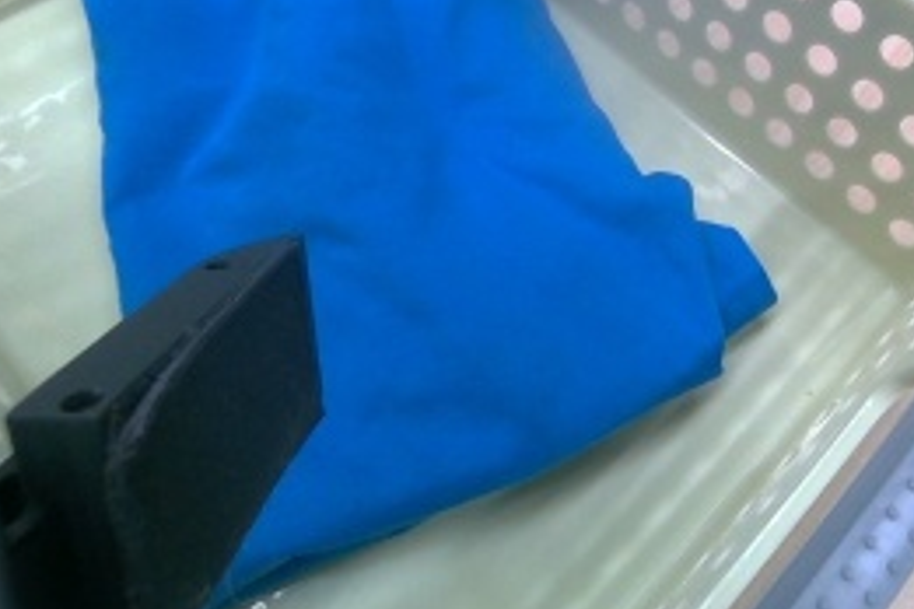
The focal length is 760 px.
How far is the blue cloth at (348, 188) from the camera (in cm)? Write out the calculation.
Real span: about 13.9 cm
Edge pixels: (117, 267), (595, 105)
Apparent span = sqrt((595 - 117)^2 + (267 - 105)^2) = 505 px
Depth = focal length * real span / apparent span = 760 * 13.9 / 505 = 20.9 cm
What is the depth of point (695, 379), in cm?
18.6
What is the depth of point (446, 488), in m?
0.166
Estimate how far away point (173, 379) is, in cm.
6.4
